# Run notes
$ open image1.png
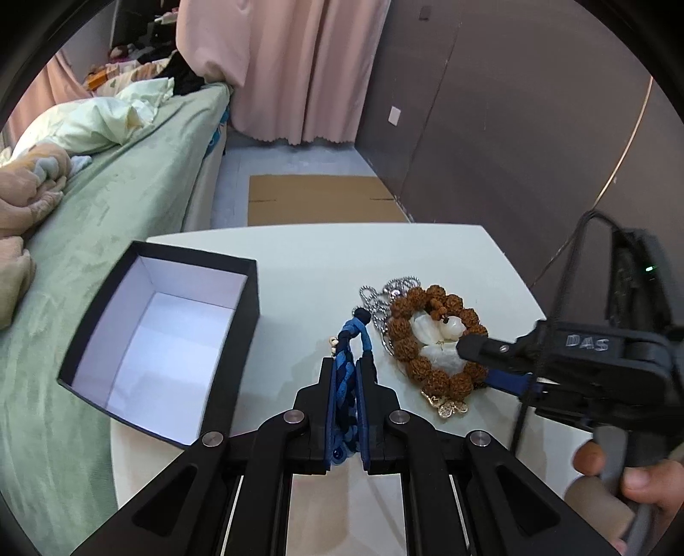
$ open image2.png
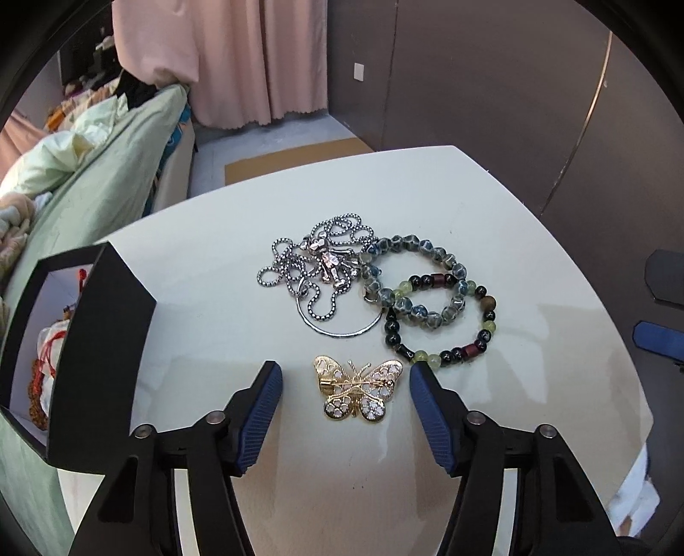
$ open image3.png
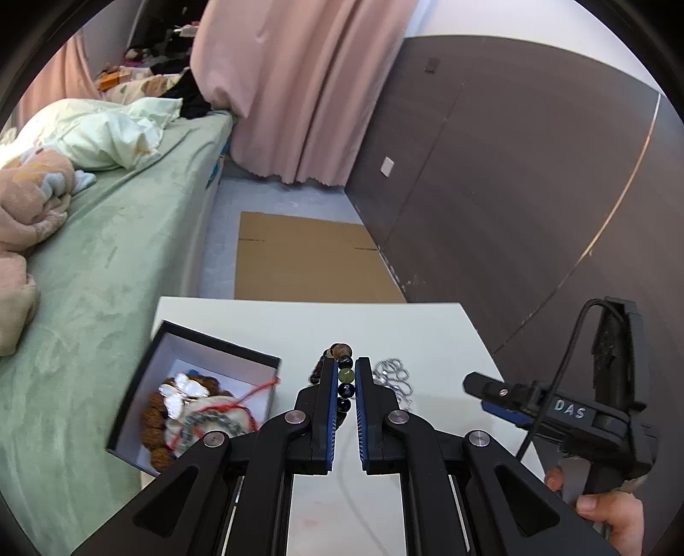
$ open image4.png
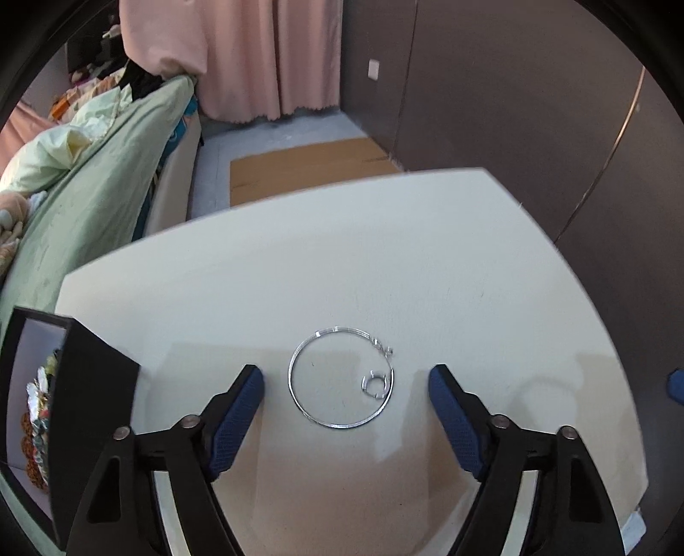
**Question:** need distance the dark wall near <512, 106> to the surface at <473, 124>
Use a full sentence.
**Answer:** The vector from the dark wall near <512, 106> to the surface at <473, 124> has a length of 14.7 centimetres.

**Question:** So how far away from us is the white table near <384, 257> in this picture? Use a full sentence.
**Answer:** The camera is separated from the white table near <384, 257> by 15.9 centimetres.

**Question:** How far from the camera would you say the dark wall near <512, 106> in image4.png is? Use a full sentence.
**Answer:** From the lens, the dark wall near <512, 106> in image4.png is about 38.8 centimetres away.

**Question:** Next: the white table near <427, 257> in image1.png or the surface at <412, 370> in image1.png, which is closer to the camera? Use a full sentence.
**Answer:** Weighing the white table near <427, 257> in image1.png against the surface at <412, 370> in image1.png for camera distance, the nearer is the surface at <412, 370> in image1.png.

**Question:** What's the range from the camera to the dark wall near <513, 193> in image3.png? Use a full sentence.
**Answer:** The photo places the dark wall near <513, 193> in image3.png at a depth of 61.0 centimetres.

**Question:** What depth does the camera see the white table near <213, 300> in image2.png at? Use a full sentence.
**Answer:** In camera coordinates, the white table near <213, 300> in image2.png has a depth of 14.4 centimetres.

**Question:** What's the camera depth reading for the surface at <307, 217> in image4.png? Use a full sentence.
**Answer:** The distance from the camera to the surface at <307, 217> in image4.png is 17.5 centimetres.

